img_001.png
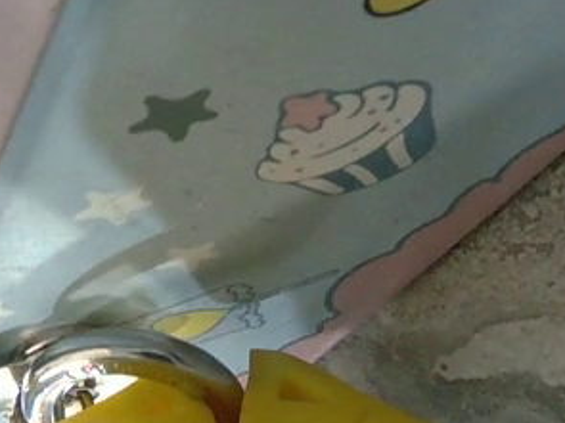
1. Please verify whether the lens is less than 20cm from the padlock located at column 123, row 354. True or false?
True
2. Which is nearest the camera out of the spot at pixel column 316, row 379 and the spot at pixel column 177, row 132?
spot at pixel column 177, row 132
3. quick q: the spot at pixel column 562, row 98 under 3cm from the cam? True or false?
False
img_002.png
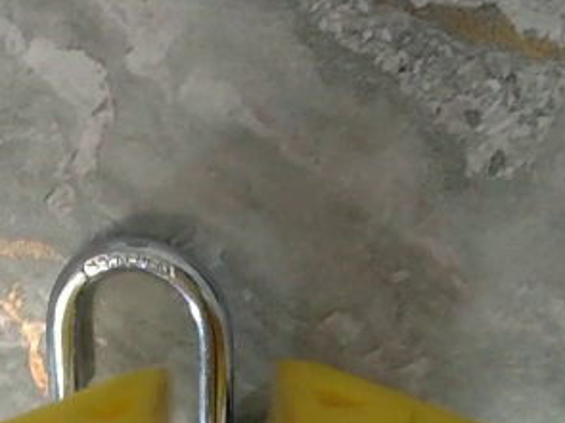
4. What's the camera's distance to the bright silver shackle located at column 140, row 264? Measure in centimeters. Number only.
10
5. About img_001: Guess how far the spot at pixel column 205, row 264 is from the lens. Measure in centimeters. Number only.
9
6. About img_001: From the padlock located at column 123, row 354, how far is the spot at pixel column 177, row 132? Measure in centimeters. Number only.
3
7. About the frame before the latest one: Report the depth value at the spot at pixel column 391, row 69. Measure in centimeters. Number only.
7
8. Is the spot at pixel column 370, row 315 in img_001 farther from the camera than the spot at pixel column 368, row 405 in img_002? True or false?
True
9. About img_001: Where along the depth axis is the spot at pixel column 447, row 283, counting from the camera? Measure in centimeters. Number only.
10
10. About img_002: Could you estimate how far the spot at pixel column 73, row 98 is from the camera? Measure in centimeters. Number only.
10
